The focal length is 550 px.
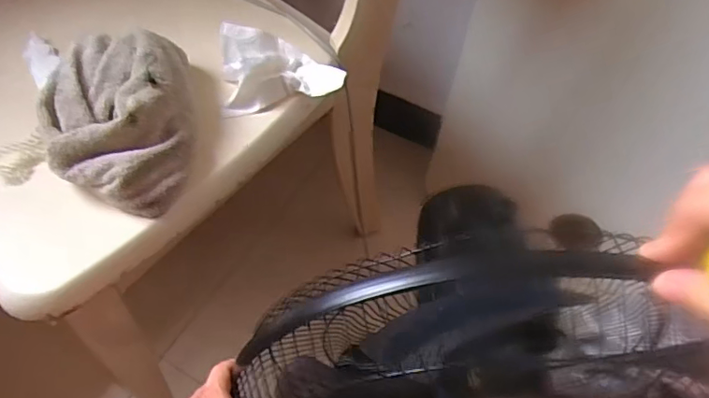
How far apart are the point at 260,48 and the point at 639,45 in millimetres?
464

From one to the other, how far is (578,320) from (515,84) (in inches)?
17.77

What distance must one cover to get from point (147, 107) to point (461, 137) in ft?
1.765

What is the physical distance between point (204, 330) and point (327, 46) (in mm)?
530

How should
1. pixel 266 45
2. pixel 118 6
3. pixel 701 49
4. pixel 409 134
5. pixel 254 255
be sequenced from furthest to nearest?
pixel 409 134 → pixel 254 255 → pixel 118 6 → pixel 701 49 → pixel 266 45

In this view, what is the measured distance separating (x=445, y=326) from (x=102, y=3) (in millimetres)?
601

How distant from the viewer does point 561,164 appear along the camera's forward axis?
795 millimetres

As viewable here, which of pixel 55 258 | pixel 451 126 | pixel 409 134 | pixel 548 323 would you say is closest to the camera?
pixel 548 323

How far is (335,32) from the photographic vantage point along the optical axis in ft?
1.983

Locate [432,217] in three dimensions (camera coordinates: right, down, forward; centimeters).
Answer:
(7.6, 1.8, 53.3)

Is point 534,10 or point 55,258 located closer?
point 55,258

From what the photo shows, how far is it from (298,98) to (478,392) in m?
0.318

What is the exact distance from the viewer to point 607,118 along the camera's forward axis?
0.728m

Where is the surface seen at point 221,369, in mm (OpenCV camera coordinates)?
(-92, 118, 378)

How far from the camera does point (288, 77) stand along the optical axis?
543 mm

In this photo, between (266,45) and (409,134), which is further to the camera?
(409,134)

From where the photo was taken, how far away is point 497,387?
1.410 feet

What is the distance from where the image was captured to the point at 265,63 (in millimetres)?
540

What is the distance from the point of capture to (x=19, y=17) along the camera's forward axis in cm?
63.9

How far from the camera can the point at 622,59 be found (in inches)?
27.06

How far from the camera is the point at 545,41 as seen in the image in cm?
73.2

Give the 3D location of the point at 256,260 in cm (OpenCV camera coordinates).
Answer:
(-17.2, 10.8, 96.3)

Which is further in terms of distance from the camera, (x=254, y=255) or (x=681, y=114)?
(x=254, y=255)
